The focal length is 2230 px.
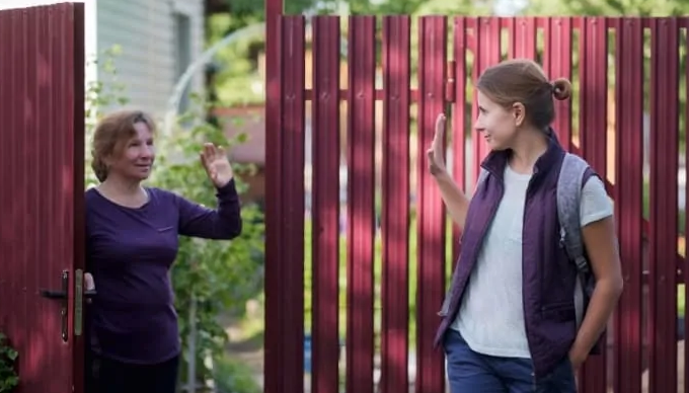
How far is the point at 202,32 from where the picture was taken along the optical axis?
26.7 metres

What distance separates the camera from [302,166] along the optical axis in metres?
9.50

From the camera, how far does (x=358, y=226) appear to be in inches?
378

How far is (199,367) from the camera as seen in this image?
13.3 metres

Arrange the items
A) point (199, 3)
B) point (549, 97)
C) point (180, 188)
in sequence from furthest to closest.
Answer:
point (199, 3) → point (180, 188) → point (549, 97)

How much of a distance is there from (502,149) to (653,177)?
2333 mm

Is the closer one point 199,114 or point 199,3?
point 199,114

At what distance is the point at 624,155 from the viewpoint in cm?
951

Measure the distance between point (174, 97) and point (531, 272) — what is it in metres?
11.8

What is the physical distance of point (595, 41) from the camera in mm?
9477

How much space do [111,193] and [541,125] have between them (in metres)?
2.45

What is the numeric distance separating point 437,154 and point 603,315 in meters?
1.08

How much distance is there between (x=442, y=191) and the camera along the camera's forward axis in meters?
7.92

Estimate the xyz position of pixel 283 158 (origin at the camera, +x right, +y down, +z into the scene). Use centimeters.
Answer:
(-26, -16, 952)

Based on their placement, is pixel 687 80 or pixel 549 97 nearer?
pixel 549 97

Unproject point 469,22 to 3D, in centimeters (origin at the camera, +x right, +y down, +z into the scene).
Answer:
(53, -74, 946)

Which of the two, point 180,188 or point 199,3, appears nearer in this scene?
point 180,188

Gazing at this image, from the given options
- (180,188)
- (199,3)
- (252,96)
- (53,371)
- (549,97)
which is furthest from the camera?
(252,96)

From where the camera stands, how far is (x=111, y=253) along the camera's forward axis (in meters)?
8.83

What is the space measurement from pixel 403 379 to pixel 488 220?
98.7 inches

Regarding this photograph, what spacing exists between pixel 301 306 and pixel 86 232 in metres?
1.18

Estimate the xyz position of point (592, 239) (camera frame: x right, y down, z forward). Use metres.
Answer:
(0.78, 0.14, 7.01)

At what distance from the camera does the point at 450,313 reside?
7366 millimetres
